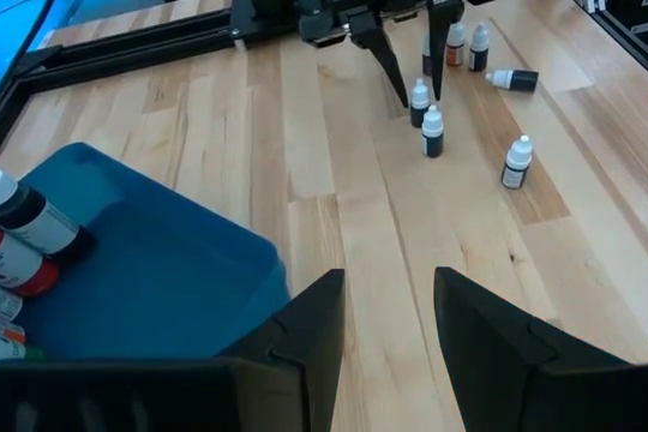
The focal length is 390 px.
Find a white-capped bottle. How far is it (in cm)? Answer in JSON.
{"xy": [419, 102], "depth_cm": 35.5}
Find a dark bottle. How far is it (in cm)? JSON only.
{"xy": [22, 211], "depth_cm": 28.9}
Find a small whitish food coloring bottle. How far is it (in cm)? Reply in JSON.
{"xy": [520, 151], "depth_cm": 29.0}
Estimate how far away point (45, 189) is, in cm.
33.2
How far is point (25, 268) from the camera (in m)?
0.31
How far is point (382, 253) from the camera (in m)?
0.30
